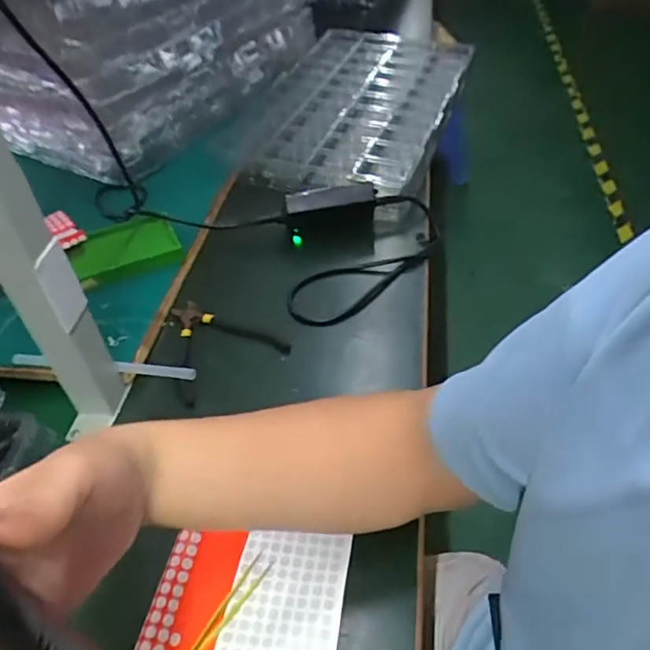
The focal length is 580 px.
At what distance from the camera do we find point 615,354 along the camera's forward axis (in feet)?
0.815

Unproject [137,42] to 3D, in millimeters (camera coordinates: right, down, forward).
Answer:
(-244, -368, 762)

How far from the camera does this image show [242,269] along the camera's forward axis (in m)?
0.746

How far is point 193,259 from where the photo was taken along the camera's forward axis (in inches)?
28.02

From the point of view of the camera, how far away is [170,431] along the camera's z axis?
35.5 cm

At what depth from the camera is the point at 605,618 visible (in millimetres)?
277

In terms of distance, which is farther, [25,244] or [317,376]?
[317,376]

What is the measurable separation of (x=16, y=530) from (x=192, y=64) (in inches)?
32.20

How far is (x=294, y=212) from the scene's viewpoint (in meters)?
0.745

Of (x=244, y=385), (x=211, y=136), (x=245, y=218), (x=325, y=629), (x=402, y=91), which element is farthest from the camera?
(x=402, y=91)

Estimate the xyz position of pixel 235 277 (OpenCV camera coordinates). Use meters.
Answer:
(-0.112, -0.059, 0.731)

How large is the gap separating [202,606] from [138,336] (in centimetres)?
29.8

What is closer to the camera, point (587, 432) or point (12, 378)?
point (587, 432)

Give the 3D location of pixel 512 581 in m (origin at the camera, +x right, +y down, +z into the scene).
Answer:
(0.118, 0.161, 0.366)

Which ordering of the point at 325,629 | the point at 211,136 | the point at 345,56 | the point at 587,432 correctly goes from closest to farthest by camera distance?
1. the point at 587,432
2. the point at 325,629
3. the point at 211,136
4. the point at 345,56

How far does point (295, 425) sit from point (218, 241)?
413 millimetres

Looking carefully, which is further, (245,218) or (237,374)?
(245,218)

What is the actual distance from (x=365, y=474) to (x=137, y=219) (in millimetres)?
497

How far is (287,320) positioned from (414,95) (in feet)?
1.862

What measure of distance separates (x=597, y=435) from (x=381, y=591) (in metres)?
0.250

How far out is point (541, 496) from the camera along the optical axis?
31.1 centimetres

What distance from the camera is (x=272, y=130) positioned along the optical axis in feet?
2.849

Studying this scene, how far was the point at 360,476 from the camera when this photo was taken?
393mm
